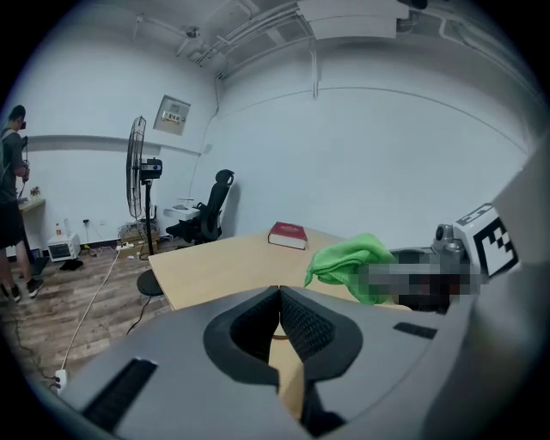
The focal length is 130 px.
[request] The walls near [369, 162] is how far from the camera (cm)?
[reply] The walls near [369, 162] sits about 83.5 cm away.
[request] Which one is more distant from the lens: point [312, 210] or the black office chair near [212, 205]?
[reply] The black office chair near [212, 205], I'd say.
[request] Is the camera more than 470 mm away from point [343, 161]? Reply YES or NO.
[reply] YES
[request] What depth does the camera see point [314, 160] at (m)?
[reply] 1.062 m, roughly.
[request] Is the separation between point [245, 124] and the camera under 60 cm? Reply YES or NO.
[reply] NO
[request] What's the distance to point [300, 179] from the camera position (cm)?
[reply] Roughly 115.1 cm from the viewpoint.
